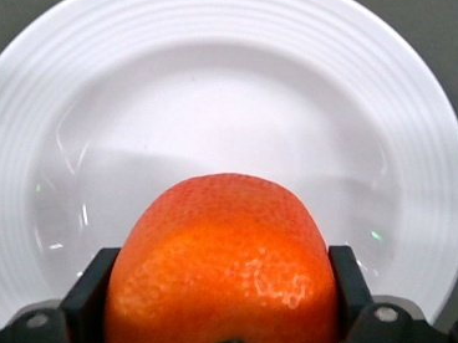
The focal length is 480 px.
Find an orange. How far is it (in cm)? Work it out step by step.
Position in the image: (224, 282)
Endpoints: (108, 286), (335, 286)
Size in pixels = 335 − 108 = 227 px
Physical size ≈ 6.0 cm
Distance from the camera = focal length × physical size ÷ size in pixels = 480 × 6.0 ÷ 227 = 12.7 cm
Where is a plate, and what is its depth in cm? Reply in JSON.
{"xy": [217, 77], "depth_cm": 20.9}
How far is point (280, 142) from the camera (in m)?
0.222
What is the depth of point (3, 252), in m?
0.210
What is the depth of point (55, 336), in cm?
10.6
